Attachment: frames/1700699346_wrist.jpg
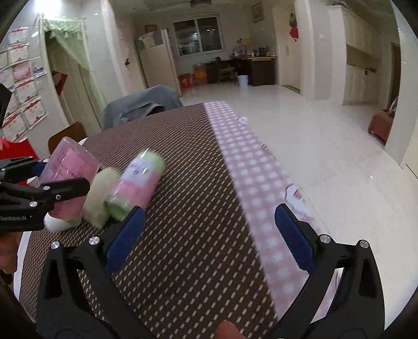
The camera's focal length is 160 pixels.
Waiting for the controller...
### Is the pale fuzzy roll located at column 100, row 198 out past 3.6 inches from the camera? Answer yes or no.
yes

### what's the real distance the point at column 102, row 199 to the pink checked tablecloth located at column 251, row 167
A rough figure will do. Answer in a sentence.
The 3D distance between the point at column 102, row 199 and the pink checked tablecloth located at column 251, row 167 comes to 11 inches.

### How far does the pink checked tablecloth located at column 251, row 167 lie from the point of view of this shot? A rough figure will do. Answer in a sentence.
The picture puts the pink checked tablecloth located at column 251, row 167 at a depth of 12 inches.

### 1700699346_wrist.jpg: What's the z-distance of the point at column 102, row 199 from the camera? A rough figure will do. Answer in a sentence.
The point at column 102, row 199 appears at a camera distance of 9 inches.

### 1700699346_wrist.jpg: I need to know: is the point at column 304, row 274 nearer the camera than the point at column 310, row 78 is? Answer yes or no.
yes

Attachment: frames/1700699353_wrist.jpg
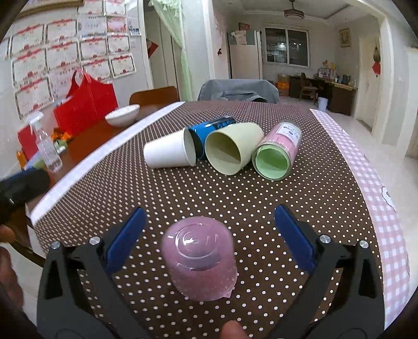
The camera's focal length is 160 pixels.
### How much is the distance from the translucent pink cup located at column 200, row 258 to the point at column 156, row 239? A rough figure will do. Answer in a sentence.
distance from the translucent pink cup located at column 200, row 258 to the point at column 156, row 239 is roughly 4 inches

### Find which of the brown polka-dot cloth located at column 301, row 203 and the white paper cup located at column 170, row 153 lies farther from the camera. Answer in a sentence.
In this photo, of the brown polka-dot cloth located at column 301, row 203 and the white paper cup located at column 170, row 153, the more distant one is the white paper cup.

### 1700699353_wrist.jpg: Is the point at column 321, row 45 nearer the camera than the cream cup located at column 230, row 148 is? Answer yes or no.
no

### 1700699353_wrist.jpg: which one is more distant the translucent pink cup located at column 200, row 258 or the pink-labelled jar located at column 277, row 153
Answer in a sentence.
From the camera's viewpoint, the farther of the translucent pink cup located at column 200, row 258 and the pink-labelled jar located at column 277, row 153 is the pink-labelled jar.

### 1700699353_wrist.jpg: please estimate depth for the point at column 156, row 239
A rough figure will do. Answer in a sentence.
The camera sees the point at column 156, row 239 at a depth of 7 inches.

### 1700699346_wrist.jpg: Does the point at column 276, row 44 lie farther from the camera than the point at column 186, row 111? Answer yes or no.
yes

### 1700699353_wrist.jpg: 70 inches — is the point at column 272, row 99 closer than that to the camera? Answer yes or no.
yes

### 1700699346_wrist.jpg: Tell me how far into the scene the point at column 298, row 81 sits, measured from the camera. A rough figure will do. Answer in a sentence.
The depth of the point at column 298, row 81 is 113 inches.

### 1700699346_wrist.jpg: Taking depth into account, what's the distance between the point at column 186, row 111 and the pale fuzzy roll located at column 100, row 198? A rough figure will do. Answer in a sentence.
Going straight from the point at column 186, row 111 to the pale fuzzy roll located at column 100, row 198 covers 18 inches.

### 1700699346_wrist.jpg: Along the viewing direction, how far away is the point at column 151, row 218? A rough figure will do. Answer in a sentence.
The camera depth at the point at column 151, row 218 is 10 inches.

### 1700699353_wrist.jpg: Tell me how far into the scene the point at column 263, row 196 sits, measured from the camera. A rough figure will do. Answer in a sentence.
Measured from the camera, the point at column 263, row 196 is 9 inches away.

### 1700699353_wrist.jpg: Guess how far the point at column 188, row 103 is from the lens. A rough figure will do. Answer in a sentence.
Along the camera's viewing axis, the point at column 188, row 103 is 30 inches out.

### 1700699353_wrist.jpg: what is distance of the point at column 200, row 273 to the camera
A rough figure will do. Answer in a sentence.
The point at column 200, row 273 is at a depth of 4 inches.

